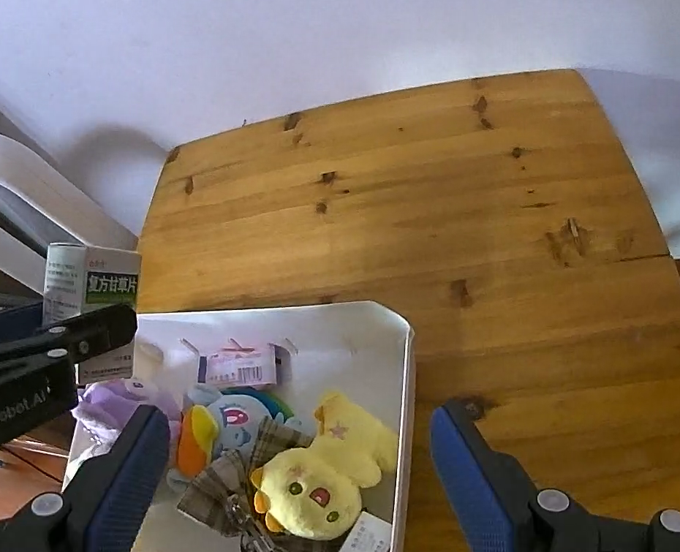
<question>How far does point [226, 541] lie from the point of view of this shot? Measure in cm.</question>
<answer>Approximately 35.0 centimetres</answer>
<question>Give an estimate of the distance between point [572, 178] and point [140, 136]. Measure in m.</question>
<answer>Approximately 0.627 metres</answer>
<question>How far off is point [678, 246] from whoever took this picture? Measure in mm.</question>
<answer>Approximately 857 millimetres</answer>
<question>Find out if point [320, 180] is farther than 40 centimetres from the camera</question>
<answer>Yes</answer>
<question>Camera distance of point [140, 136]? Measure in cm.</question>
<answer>Approximately 65.4 centimetres</answer>
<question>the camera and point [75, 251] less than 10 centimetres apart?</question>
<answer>No</answer>
